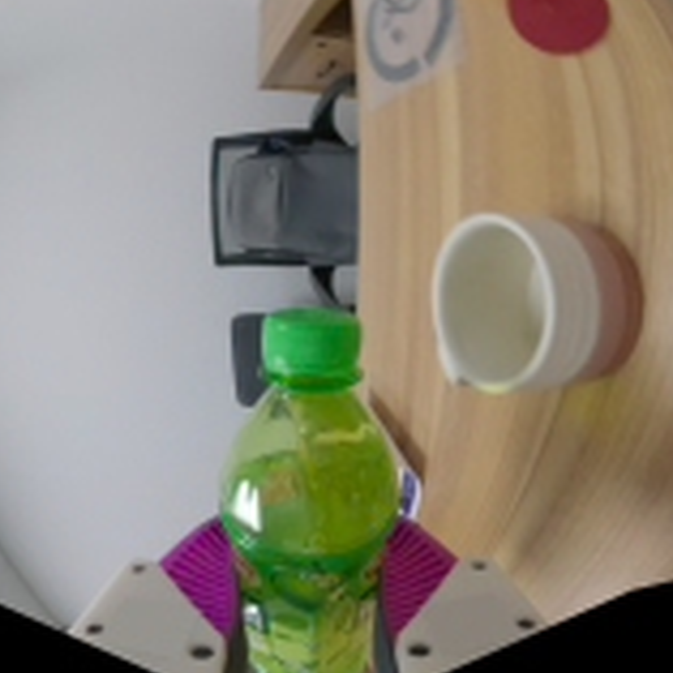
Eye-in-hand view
- Of the point at (216, 147) and the wooden table at (465, 417), which is a longer way from the camera?
A) the point at (216, 147) B) the wooden table at (465, 417)
- A) the point at (216, 147)
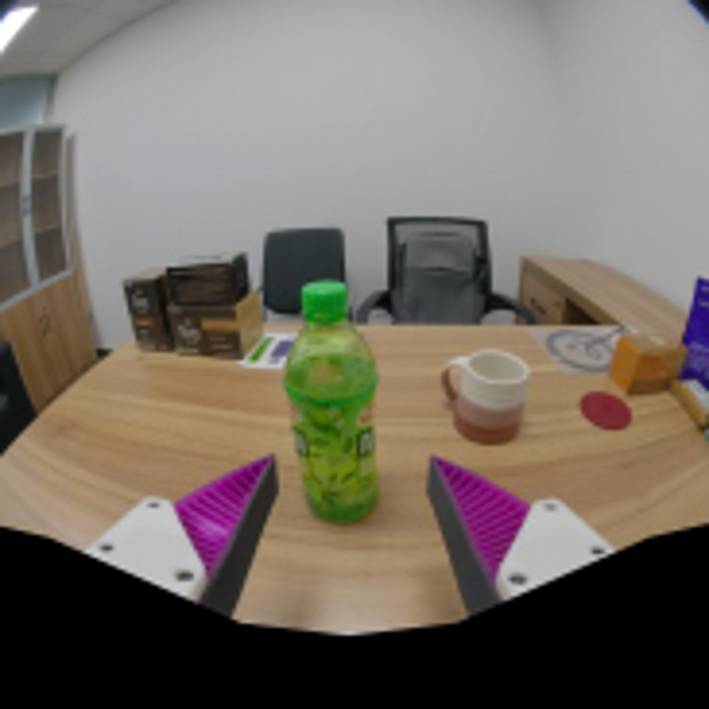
- Of the green plastic bottle at (331, 408) and the wooden table at (149, 439), which is a longer way from the camera?
A) the wooden table B) the green plastic bottle
- A) the wooden table
